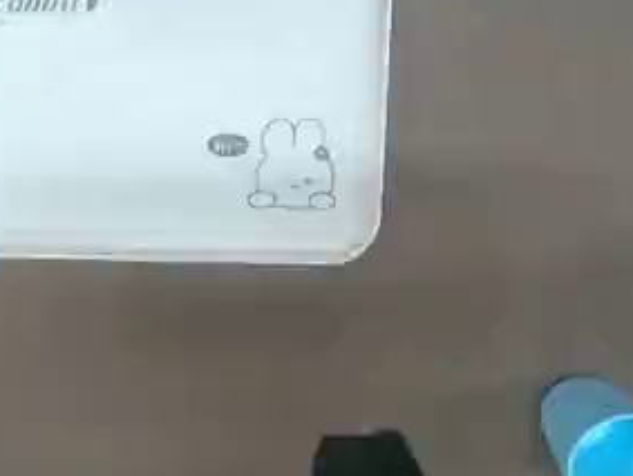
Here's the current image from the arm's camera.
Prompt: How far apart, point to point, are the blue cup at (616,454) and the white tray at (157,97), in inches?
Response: about 15.3 inches

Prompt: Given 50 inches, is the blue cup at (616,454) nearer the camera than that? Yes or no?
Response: yes

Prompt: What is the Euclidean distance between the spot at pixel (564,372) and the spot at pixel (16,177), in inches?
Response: about 16.1 inches

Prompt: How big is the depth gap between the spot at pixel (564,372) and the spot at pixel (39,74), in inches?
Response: about 3.6 inches

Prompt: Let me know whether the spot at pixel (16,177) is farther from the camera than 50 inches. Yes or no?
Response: no

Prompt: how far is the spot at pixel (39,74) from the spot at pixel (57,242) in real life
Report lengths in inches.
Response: about 4.6 inches

